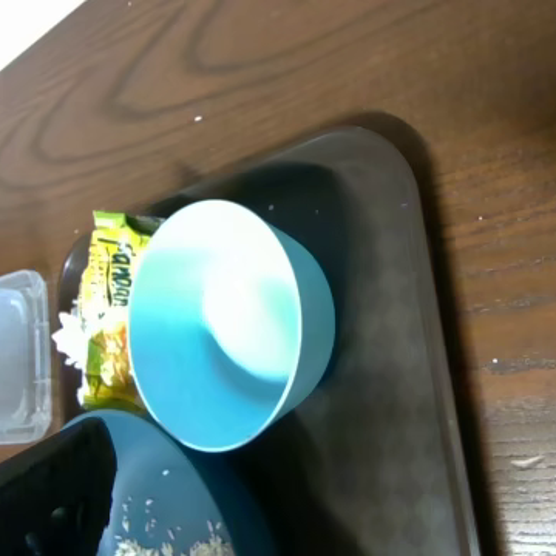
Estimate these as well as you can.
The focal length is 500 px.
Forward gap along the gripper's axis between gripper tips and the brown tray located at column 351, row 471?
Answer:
That'd be 0.113 metres.
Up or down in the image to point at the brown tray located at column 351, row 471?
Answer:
Down.
